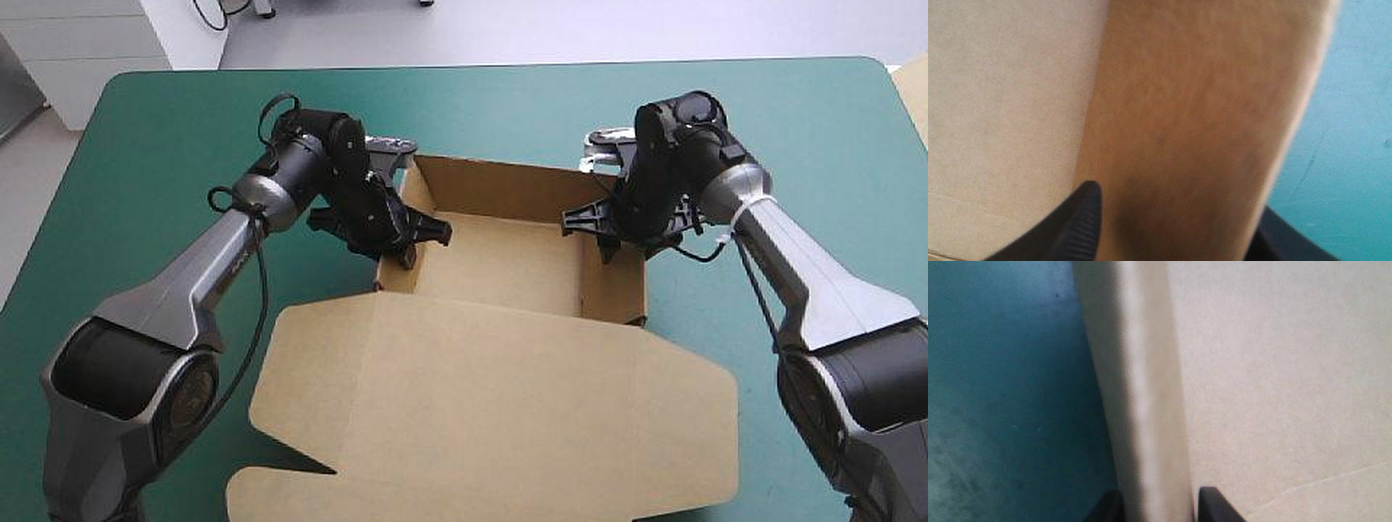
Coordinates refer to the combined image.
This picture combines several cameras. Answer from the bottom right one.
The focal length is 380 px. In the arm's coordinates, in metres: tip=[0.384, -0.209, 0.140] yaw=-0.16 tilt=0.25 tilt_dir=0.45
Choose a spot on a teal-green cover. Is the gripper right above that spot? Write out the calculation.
Teal-green cover: at (994, 406)
Where the gripper would land: (1163, 516)
Gap right in the image ≈ -0.058 m
Gap up in the image ≈ 0.028 m
Image right, in the arm's axes = (cos(yaw), sin(yaw)) = (cos(-0.16), sin(-0.16)) = (0.987, -0.159)
Image up, in the arm's axes = (-sin(yaw), cos(yaw)) = (0.159, 0.987)
Move = gap right * image right + gap up * image up = -0.058 * (0.987, -0.159) + 0.028 * (0.159, 0.987) = (-0.053, 0.037) m
New position = tip + move = (0.384, -0.209) + (-0.053, 0.037) = (0.331, -0.172) m
Length of the move = sqrt((-0.053)^2 + 0.037^2) = 0.065 m
Lined up (within 0.02 m)? 0.065 >= 0.02, so no
